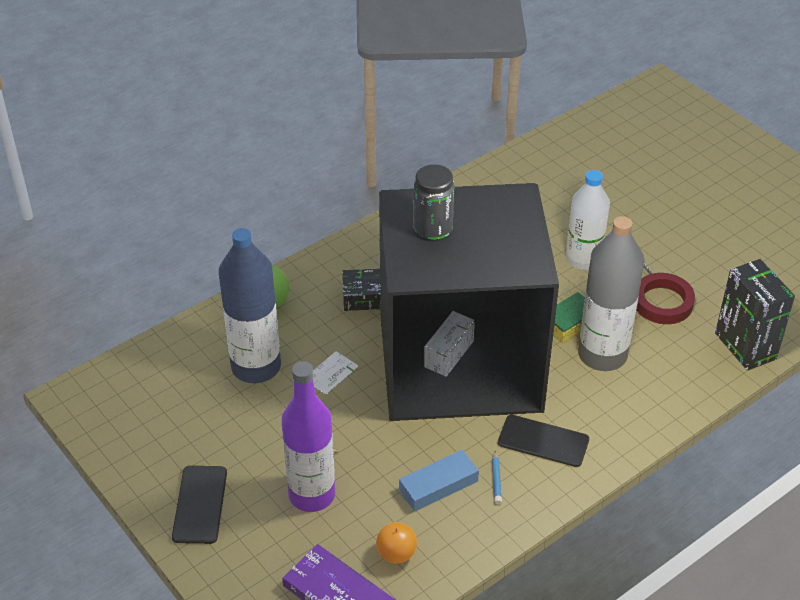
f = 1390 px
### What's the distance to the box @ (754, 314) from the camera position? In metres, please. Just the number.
2.35

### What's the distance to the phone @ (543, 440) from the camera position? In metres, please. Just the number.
2.31

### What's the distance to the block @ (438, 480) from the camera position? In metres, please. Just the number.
2.23

